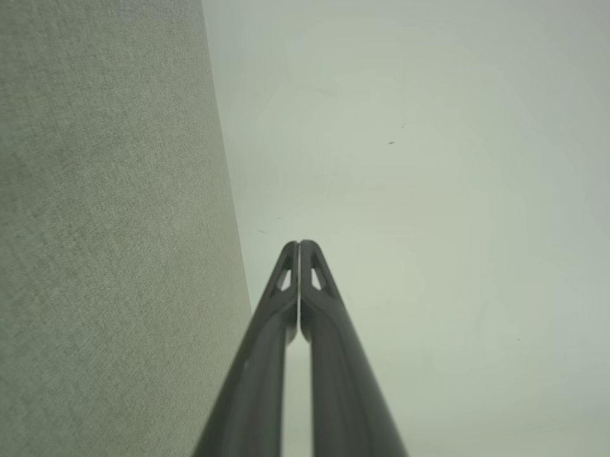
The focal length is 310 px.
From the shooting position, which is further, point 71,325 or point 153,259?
point 153,259

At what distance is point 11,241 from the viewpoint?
0.416 feet

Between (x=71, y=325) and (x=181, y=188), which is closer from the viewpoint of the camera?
(x=71, y=325)

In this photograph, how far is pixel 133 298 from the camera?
211 millimetres

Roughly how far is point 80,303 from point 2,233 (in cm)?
5.8

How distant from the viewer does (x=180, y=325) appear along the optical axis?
279 millimetres

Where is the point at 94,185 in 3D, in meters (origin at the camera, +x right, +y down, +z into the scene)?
(-0.127, -0.026, 0.177)

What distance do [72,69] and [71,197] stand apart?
7.1cm

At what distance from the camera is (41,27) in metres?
0.143

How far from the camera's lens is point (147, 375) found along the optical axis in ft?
0.737

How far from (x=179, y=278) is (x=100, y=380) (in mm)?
115

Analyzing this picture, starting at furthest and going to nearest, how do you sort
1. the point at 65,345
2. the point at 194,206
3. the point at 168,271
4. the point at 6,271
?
the point at 194,206 > the point at 168,271 > the point at 65,345 > the point at 6,271

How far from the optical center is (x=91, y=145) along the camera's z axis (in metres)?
0.176

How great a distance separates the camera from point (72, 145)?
0.531 ft

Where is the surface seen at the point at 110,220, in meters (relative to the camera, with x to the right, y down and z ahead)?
(-0.126, -0.005, 0.190)

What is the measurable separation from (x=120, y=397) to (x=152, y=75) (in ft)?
0.813

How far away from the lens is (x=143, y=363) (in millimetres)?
222
